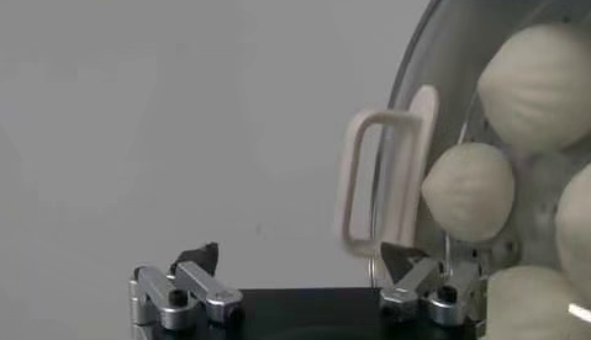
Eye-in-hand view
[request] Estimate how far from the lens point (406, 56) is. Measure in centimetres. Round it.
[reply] 34
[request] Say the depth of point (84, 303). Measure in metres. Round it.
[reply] 0.54
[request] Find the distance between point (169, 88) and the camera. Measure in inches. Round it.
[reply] 20
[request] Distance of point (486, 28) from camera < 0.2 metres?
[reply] no
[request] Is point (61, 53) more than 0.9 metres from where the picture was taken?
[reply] no
